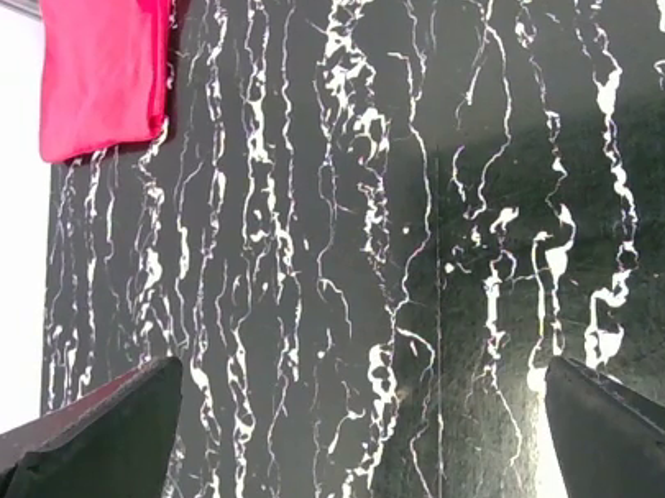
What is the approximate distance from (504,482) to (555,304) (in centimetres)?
12.2

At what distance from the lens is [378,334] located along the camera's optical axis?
1.618ft

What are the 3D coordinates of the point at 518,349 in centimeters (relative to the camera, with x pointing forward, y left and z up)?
(41.7, -12.3, -6.6)

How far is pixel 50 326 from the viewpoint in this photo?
2.714ft

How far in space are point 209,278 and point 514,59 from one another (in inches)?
13.67

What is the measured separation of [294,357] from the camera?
21.52 inches

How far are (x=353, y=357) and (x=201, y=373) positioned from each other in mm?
189

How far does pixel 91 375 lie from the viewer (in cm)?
75.1

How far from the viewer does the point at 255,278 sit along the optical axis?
0.591m

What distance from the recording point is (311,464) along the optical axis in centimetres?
52.1

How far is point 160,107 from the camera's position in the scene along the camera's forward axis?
0.711 metres

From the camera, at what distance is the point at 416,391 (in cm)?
46.4

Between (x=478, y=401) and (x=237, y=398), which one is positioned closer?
(x=478, y=401)

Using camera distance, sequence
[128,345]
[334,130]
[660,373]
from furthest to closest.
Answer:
[128,345]
[334,130]
[660,373]

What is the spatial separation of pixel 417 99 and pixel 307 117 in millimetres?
115

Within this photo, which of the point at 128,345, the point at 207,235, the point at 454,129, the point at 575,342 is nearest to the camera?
the point at 575,342

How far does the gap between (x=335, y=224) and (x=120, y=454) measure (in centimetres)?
42.6

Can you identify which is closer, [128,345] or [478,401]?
[478,401]

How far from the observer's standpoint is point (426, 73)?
496 millimetres

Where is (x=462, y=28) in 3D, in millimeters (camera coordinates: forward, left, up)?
(480, -96, 162)

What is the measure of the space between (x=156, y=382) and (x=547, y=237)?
333 mm

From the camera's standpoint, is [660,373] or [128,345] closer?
[660,373]

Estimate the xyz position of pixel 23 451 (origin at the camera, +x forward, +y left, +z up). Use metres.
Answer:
(0.093, 0.044, -0.029)
